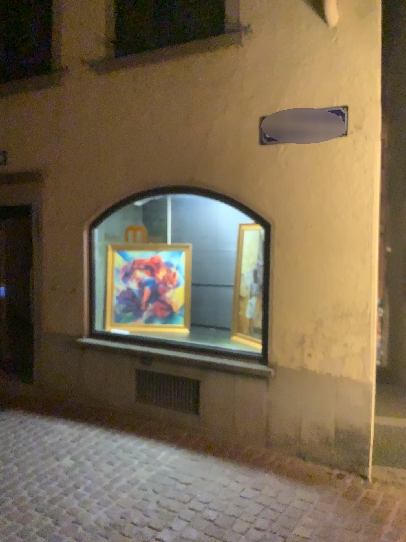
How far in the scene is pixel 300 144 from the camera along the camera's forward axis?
11.1ft

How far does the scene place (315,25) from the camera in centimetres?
333

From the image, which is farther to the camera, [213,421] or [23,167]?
[23,167]

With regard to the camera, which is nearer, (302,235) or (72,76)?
(302,235)

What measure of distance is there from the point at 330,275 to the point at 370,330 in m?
0.47

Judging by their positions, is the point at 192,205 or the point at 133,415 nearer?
the point at 133,415

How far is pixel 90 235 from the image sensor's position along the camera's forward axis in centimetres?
450

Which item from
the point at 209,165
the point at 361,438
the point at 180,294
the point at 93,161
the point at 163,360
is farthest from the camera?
the point at 180,294

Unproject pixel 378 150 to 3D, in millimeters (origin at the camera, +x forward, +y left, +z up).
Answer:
(3111, -1200, 779)

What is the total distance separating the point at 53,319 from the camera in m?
4.77

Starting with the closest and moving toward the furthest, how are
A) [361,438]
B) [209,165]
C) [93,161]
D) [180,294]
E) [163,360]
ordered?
[361,438] < [209,165] < [163,360] < [93,161] < [180,294]

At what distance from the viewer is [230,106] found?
3688 mm

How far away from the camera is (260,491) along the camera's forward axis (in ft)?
9.90

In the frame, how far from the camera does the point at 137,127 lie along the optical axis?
413 cm

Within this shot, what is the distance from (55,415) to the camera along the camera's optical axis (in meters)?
4.29

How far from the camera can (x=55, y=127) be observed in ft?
15.1

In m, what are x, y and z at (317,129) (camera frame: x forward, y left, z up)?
(3.33, -0.84, 0.99)

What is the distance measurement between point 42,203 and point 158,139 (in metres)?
1.55

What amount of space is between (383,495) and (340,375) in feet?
2.65

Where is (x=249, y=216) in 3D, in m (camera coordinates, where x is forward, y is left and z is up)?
(3.62, -0.38, 0.39)

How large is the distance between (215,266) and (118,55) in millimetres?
2255

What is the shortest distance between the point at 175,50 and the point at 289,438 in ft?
10.8

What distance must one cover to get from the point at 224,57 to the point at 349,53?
3.31 ft
